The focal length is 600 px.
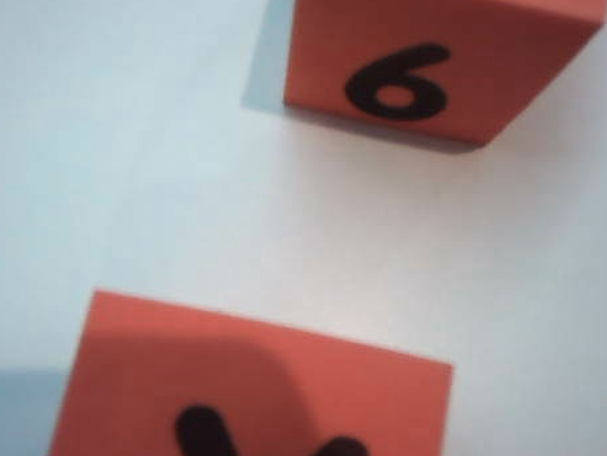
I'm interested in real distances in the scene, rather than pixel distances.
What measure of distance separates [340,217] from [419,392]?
0.065 metres

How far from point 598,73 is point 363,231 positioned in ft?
0.247

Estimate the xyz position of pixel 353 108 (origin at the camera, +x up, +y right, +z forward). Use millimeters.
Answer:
(28, 12, 141)

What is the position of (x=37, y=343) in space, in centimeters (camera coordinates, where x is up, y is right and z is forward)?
(-2.5, -5.7, 12.7)

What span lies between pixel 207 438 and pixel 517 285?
90mm

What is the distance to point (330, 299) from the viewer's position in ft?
0.447

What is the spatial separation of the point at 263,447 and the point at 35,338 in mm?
72

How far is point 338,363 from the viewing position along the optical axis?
0.083m

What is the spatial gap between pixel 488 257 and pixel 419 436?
71 millimetres

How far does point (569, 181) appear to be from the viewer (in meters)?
0.150

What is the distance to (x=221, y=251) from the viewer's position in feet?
0.448

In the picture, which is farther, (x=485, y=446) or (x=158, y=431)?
(x=485, y=446)

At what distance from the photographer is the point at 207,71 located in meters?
0.148

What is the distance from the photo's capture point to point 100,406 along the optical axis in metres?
0.079

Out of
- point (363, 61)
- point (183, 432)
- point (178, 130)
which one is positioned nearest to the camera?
point (183, 432)

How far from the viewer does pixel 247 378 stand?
8.1 cm

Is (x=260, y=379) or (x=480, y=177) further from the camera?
(x=480, y=177)

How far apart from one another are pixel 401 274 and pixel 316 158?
0.034 metres

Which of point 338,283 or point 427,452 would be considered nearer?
point 427,452

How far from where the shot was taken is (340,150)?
0.479 feet

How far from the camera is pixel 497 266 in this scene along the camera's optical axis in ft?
0.466

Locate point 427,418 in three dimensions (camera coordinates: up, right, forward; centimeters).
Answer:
(-2.6, 1.7, 8.2)

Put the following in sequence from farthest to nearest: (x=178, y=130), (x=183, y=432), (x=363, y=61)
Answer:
(x=178, y=130) > (x=363, y=61) > (x=183, y=432)
